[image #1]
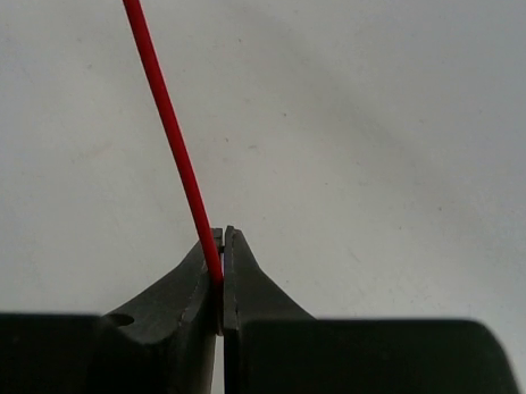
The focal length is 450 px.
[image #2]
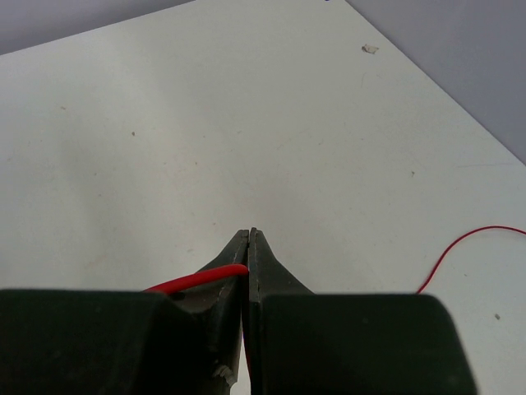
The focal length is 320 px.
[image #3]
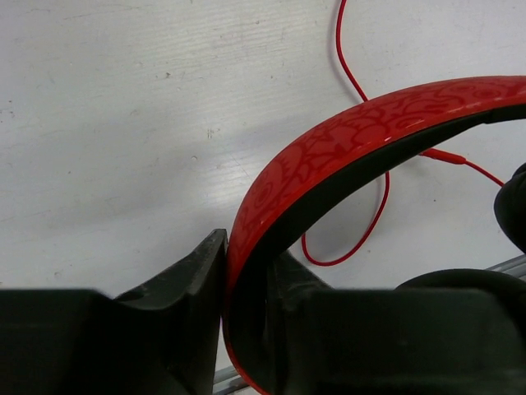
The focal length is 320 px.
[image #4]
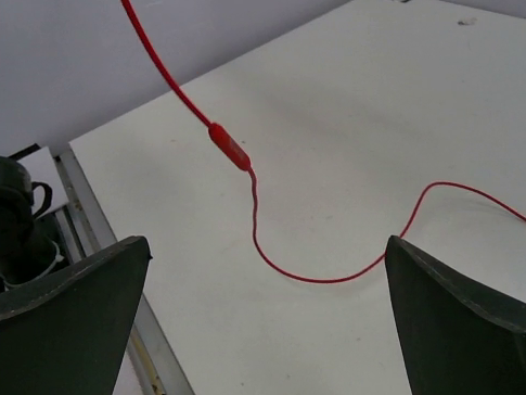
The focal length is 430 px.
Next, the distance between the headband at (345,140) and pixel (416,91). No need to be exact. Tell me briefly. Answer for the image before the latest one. I get 0.03 metres.
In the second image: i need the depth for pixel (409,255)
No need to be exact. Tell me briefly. I'd estimate 0.41 metres.
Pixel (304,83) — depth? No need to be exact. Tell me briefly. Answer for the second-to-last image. About 0.23 metres from the camera.
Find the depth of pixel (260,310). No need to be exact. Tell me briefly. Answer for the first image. About 0.08 metres.
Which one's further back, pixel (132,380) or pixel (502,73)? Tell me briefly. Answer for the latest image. The farther one is pixel (502,73).
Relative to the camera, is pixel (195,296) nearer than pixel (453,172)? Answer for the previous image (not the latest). yes
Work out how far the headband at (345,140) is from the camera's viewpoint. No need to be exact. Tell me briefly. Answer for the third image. 0.09 metres.
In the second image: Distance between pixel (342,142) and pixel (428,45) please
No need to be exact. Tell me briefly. 0.25 metres or so.
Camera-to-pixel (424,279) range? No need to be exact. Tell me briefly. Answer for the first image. 0.28 metres or so.
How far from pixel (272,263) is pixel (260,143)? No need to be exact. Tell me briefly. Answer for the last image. That's roughly 0.21 metres.
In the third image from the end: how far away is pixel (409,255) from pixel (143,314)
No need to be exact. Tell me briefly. The distance is about 0.43 metres.
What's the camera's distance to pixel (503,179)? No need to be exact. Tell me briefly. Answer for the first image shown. That's 0.35 metres.
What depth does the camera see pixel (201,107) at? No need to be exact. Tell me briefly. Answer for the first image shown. Maybe 0.33 metres.
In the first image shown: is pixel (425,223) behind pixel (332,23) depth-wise no
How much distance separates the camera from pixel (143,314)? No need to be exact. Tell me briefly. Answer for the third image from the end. 0.03 metres, roughly.
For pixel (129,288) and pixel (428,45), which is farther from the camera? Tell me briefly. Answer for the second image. Pixel (428,45).
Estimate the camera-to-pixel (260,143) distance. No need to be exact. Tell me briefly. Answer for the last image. It's 0.59 metres away.
